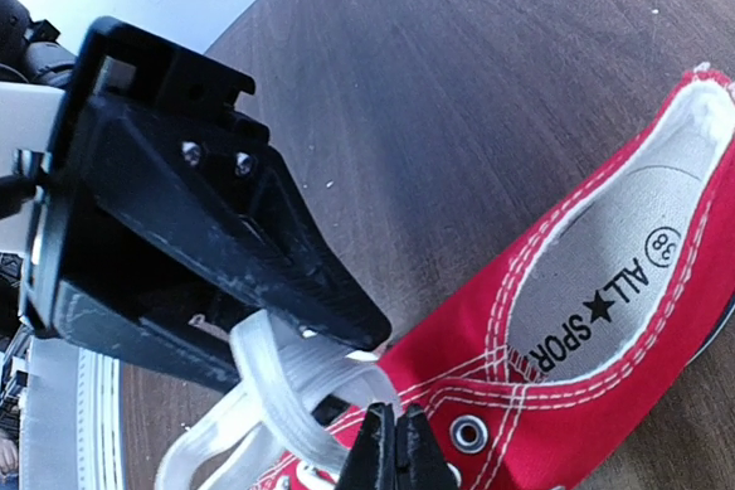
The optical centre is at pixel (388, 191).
From the gripper's fingertips, what is the position of the shoe, in inches? Axes: x forward, y left, z up.
=> 1.3, -1.9, -0.1
vector from the fingertips to the insole, camera axes (x forward, y left, z up), in inches?
=> 1.3, -2.6, 1.0
